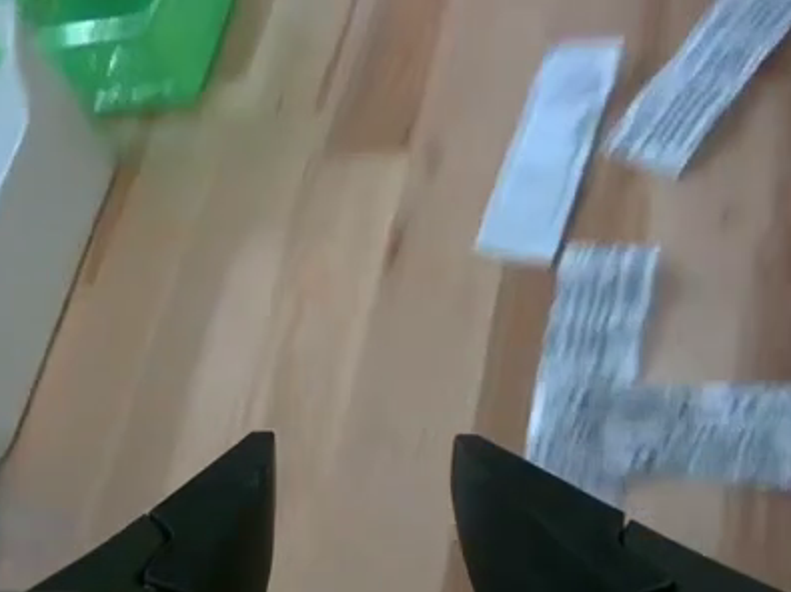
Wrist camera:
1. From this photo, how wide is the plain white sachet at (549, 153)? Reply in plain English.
About 28 mm across.
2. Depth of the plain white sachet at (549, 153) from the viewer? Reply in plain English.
Around 238 mm.
